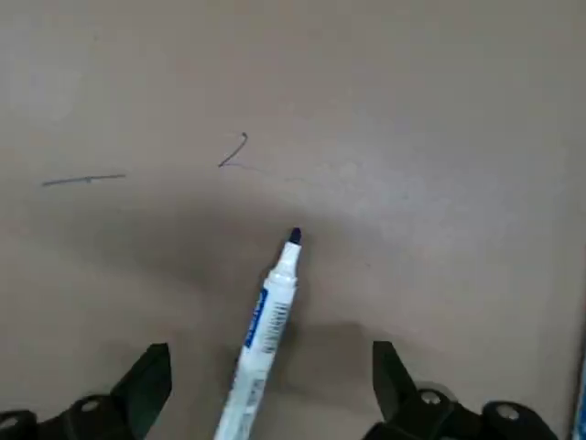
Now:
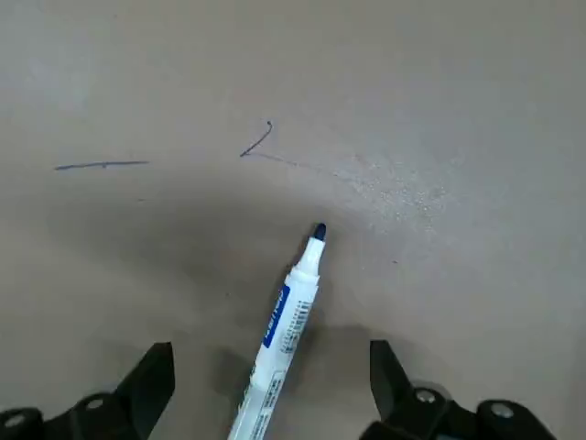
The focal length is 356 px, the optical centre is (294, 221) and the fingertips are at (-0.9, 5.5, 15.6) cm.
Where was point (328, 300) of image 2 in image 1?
[306, 299]
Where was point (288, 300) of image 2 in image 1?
[267, 302]
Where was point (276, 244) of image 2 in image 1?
[254, 249]
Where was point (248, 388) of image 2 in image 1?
[232, 387]
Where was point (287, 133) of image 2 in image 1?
[262, 144]
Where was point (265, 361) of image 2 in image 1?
[247, 361]
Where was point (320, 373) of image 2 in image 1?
[302, 370]
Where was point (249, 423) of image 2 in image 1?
[235, 421]
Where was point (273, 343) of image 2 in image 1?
[254, 344]
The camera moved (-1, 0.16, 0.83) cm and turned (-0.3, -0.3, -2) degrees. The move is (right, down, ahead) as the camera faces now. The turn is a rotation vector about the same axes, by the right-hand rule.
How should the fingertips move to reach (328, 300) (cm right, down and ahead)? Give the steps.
Same point in image 1: (306, 299)
Lens distortion: small
With the camera's turn undone = (306, 299) rotated by (0.3, 0.3, 2) degrees = (305, 297)
Disparity in x = 305 - 328 = -23 px
Pixels from centre = 305 - 294 = 11 px
Depth = (focal length * move right - pixels from centre * move ahead) / disparity = (356 * (-1) - 11 * 0.83) / (-23) = (-356 - 9.13) / (-23) = -365.13 / (-23) = 15.9 cm
Right of the camera = (x - centre x) * depth / focal length = (328 - 294) * 15.9 / 356 = 1.5 cm
Down from the camera = (y - centre y) * depth / focal length = (300 - 221) * 15.9 / 356 = 3.5 cm
From the fingertips = (right, down, depth) - fingertips = (1.5, 3.5, 15.9) - (-0.9, 5.5, 15.6) = (2.4, -2.0, 0.3) cm
If I closed now, would that point be between the fingertips? no
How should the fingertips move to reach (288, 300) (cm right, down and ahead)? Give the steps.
Same point in image 1: (267, 302)
Lens distortion: small
With the camera's turn undone = (267, 302) rotated by (0.3, 0.3, 2) degrees = (266, 299)
Disparity in x = 266 - 288 = -22 px
Pixels from centre = 266 - 294 = -28 px
Depth = (focal length * move right - pixels from centre * move ahead) / disparity = (356 * (-1) - (-28) * 0.83) / (-22) = (-356 - (-23.24)) / (-22) = -332.76 / (-22) = 15.1 cm
Right of the camera = (x - centre x) * depth / focal length = (288 - 294) * 15.1 / 356 = -0.3 cm
Down from the camera = (y - centre y) * depth / focal length = (300 - 221) * 15.1 / 356 = 3.4 cm
From the fingertips = (right, down, depth) - fingertips = (-0.3, 3.4, 15.1) - (-0.9, 5.5, 15.6) = (0.6, -2.1, -0.5) cm
If I closed now, would that point be between the fingertips? no
